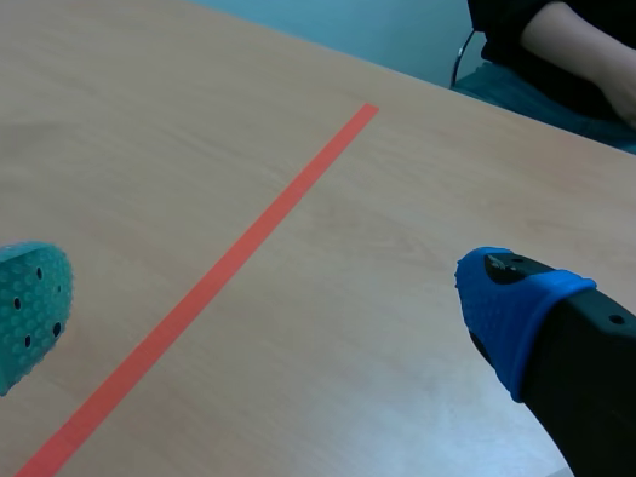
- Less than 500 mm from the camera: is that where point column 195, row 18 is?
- No
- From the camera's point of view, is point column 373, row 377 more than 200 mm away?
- Yes
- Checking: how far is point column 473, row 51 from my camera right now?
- 1061 mm
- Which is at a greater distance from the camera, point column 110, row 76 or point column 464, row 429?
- Point column 110, row 76
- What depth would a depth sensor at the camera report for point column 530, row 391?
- 96 mm
